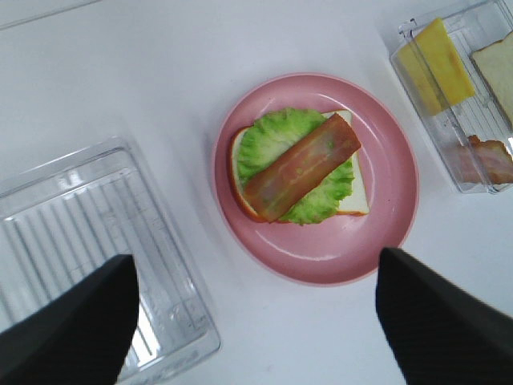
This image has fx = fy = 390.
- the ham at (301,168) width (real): 0.044 meters.
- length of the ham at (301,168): 0.125 meters.
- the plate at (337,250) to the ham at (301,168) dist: 0.094 meters.
